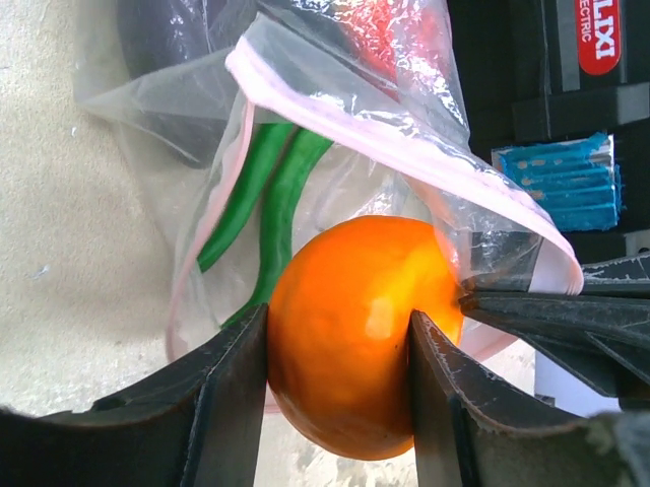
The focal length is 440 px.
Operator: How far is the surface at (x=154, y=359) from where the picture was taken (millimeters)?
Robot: Maybe 215 mm.
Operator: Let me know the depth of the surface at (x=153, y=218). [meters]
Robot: Looks like 0.213 m.
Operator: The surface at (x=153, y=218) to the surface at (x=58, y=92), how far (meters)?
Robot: About 0.063 m, straight-line.
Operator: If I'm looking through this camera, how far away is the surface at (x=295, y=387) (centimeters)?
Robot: The camera is 12.4 cm from the surface at (x=295, y=387).
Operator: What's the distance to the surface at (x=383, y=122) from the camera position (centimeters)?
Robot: Maybe 9.4 cm.
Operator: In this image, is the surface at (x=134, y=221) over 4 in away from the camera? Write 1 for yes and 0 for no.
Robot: 1
